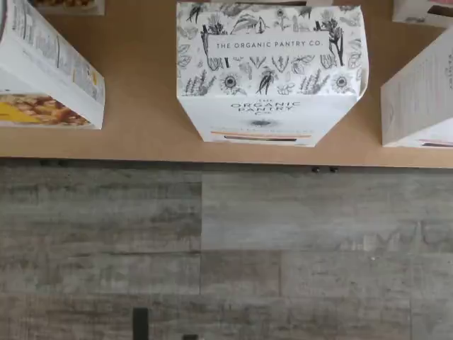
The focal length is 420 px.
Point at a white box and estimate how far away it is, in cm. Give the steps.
Location: (263, 78)
Endpoints: (177, 72), (367, 77)
Span in pixels = √((367 − 177)² + (77 − 72)²) = 190 px
Real span ≈ 12.2 cm
Distance from the camera = focal length × real span / span in pixels = 420 × 12.2 / 190 = 27.0 cm
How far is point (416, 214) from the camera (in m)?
0.51
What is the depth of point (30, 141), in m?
0.47
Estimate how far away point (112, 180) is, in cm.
53.1
